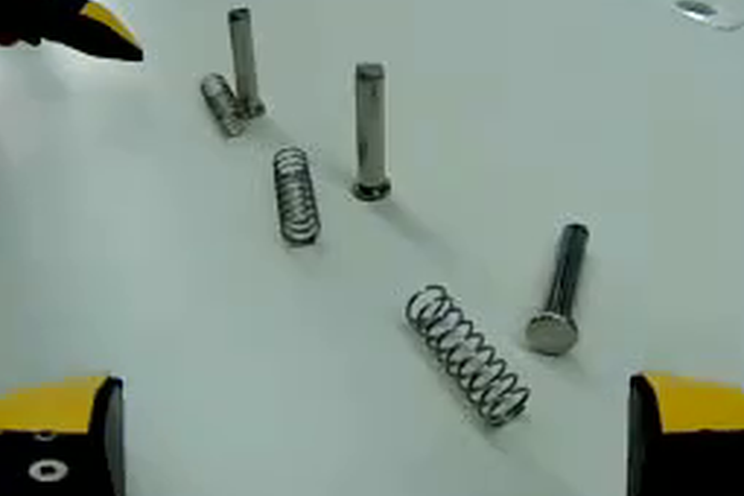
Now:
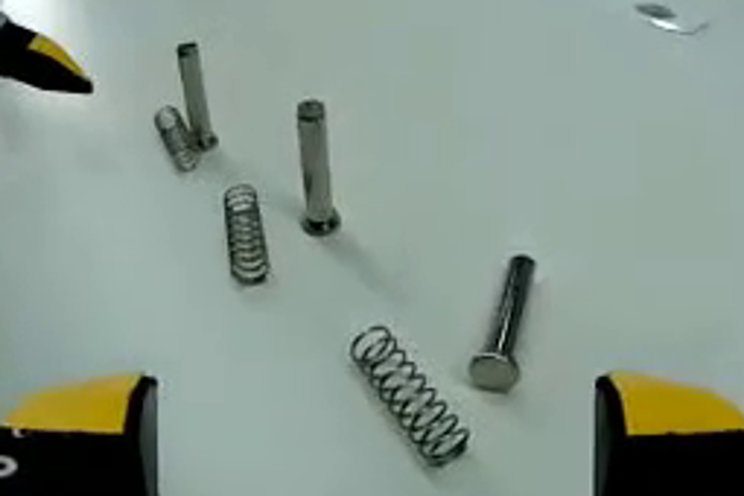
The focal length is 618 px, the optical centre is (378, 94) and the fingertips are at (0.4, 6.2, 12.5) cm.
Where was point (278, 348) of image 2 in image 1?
[327, 309]
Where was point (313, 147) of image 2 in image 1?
[370, 109]
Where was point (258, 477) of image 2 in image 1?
[303, 439]
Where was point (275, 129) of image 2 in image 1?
[323, 101]
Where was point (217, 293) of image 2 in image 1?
[265, 254]
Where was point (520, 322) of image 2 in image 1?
[576, 288]
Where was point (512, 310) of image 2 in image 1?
[565, 276]
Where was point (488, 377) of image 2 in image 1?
[545, 340]
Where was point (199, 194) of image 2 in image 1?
[248, 157]
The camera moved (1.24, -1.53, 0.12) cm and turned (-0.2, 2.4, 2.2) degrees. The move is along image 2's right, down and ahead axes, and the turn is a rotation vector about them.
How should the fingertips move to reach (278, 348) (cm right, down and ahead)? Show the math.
Same point in image 1: (327, 309)
Lens distortion: too large to triangulate
Depth by eye ≈ 20.4 cm
Right of the camera ≈ -3.5 cm
Down from the camera ≈ 9.0 cm
Offset = (right, down, depth) - fingertips = (-3.5, 9.0, 20.4) - (0.4, 6.2, 12.5) = (-3.9, 2.8, 7.9) cm
Between the fingers? no
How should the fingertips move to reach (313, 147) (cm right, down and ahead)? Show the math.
Same point in image 1: (370, 109)
Lens distortion: small
Without the rotation = (370, 109) rotated by (0.2, -2.4, -2.2) degrees = (345, 108)
Disparity in y = 108 - 147 = -39 px
Pixels from centre = 108 - 94 = 14 px
Depth = (focal length · move down - pixels from centre · move ahead) / disparity = (618 · (-1.53) - 14 · 0.12) / (-39) = (-945.54 - 1.68) / (-39) = -947.22 / (-39) = 24.3 cm
Right of the camera = (x - centre x) · depth / focal length = (313 - 378) · 24.3 / 618 = -2.6 cm
Down from the camera = (y - centre y) · depth / focal length = (147 - 94) · 24.3 / 618 = 2.1 cm
Offset = (right, down, depth) - fingertips = (-2.6, 2.1, 24.3) - (0.4, 6.2, 12.5) = (-3.0, -4.1, 11.8) cm
Between the fingers? no
